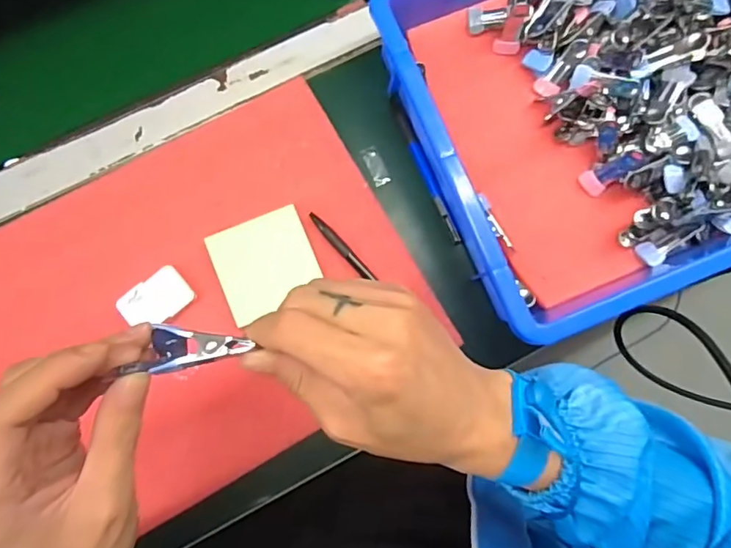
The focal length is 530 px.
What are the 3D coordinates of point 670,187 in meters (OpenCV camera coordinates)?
(0.237, -0.069, 0.425)

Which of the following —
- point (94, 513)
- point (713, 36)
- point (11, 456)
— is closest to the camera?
point (11, 456)

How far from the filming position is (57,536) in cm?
22.7

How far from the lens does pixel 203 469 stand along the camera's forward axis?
399 millimetres

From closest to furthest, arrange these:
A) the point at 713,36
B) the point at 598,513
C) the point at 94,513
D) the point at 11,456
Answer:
the point at 11,456 → the point at 94,513 → the point at 598,513 → the point at 713,36

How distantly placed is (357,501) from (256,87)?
38.4 cm

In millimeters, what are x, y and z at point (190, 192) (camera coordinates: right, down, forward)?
(-148, -70, 434)

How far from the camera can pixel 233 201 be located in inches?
17.25

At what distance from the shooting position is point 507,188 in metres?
0.449

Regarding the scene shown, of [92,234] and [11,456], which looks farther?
[92,234]

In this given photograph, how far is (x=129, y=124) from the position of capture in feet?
1.448

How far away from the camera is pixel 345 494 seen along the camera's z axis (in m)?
0.491

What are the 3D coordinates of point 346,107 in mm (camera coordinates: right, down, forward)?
(-18, -148, 457)

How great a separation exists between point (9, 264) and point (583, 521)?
1.450ft

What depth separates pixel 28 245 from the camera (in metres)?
0.414

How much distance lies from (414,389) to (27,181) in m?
0.380

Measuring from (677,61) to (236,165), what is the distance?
0.366 meters

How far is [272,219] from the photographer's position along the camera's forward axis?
42.7cm

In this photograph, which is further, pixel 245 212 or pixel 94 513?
pixel 245 212

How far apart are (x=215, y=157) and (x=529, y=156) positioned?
0.875 feet

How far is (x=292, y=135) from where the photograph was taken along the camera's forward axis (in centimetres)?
44.4

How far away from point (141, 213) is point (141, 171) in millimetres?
36

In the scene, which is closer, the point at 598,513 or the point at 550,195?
the point at 598,513
